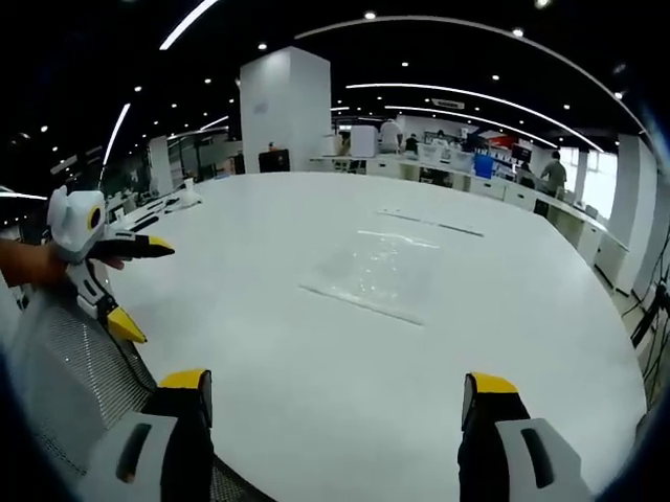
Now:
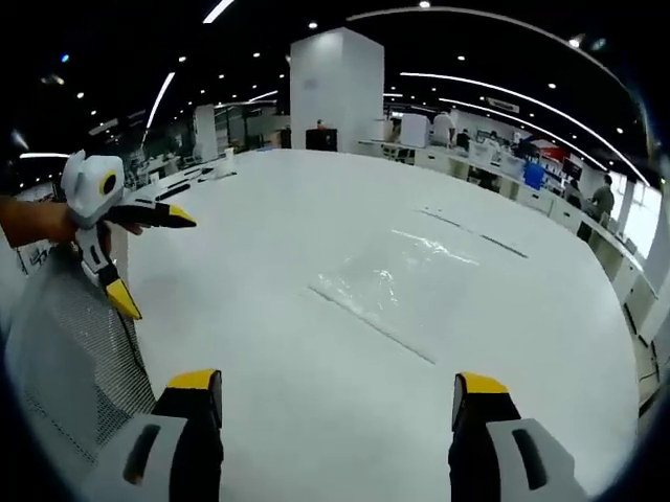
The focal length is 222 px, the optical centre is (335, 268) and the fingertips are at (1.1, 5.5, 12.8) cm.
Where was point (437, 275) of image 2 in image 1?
[407, 261]
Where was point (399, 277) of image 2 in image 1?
[373, 267]
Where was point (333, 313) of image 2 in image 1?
[324, 302]
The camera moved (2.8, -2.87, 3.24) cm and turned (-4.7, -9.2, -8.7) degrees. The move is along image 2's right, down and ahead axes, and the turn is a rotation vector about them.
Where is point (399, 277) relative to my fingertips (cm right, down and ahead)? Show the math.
Same point in image 1: (373, 267)
Lens distortion: small
With the camera's turn undone = (373, 267) rotated by (4.7, 9.2, 8.7) degrees = (412, 257)
Disparity in y = 257 - 277 = -20 px
Pixels from centre = 257 - 268 = -11 px
Depth = (focal length * move down - pixels from centre * move ahead) / disparity = (222 * (-2.87) - (-11) * 3.24) / (-20) = (-637.14 - (-35.64)) / (-20) = -601.5 / (-20) = 30.1 cm
Right of the camera: about 8.9 cm
Down from the camera: about 1.3 cm
From the fingertips = (right, down, depth) - fingertips = (8.9, 1.3, 30.1) - (1.1, 5.5, 12.8) = (7.8, -4.2, 17.3) cm
Would the fingertips close on that exact spot? no
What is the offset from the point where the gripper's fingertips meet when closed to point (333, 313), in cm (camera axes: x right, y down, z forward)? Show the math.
Same point in image 1: (324, 302)
Lens distortion: small
With the camera's turn undone = (324, 302) rotated by (4.7, 9.2, 8.7) degrees = (356, 284)
Disparity in y = 284 - 313 = -29 px
Pixels from centre = 284 - 268 = 16 px
Depth = (focal length * move down - pixels from centre * move ahead) / disparity = (222 * (-2.87) - 16 * 3.24) / (-29) = (-637.14 - 51.84) / (-29) = -688.98 / (-29) = 23.8 cm
Right of the camera = (x - centre x) * depth / focal length = (333 - 335) * 23.8 / 222 = -0.2 cm
Down from the camera = (y - centre y) * depth / focal length = (313 - 268) * 23.8 / 222 = 4.8 cm
From the fingertips = (right, down, depth) - fingertips = (-0.2, 4.8, 23.8) - (1.1, 5.5, 12.8) = (-1.3, -0.7, 11.0) cm
Would the fingertips close on that exact spot? no
